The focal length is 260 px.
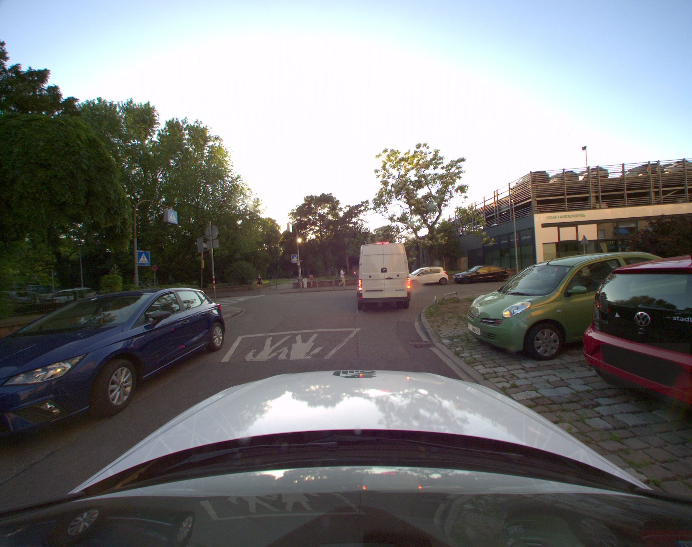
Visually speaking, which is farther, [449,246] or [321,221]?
[321,221]

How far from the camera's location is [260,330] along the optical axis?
24.4ft

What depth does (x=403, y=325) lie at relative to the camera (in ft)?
24.4

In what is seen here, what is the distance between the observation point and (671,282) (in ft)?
7.43

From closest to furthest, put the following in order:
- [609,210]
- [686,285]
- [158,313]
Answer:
[686,285]
[158,313]
[609,210]

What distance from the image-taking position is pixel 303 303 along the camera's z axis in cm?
1371

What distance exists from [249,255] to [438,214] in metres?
25.7

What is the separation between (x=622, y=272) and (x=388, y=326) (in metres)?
5.14

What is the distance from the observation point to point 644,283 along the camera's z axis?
8.36 ft

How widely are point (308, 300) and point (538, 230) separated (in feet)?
74.7

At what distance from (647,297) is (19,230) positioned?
12.2m

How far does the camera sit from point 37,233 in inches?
263

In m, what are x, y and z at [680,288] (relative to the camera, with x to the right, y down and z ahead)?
(2.77, 0.13, 2.17)

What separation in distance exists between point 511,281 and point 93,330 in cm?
696

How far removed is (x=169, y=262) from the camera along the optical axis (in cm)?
3224

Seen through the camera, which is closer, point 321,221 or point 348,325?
point 348,325

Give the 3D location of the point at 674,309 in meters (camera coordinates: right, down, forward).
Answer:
(2.71, 0.31, 2.17)

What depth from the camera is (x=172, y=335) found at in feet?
13.4

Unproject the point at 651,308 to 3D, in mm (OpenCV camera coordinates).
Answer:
(2719, 328, 2346)

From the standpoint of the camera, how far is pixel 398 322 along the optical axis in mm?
7758

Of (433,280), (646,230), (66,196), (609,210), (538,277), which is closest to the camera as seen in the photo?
(538,277)

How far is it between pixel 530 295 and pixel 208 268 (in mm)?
30512

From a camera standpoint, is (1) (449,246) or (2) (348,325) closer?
(2) (348,325)
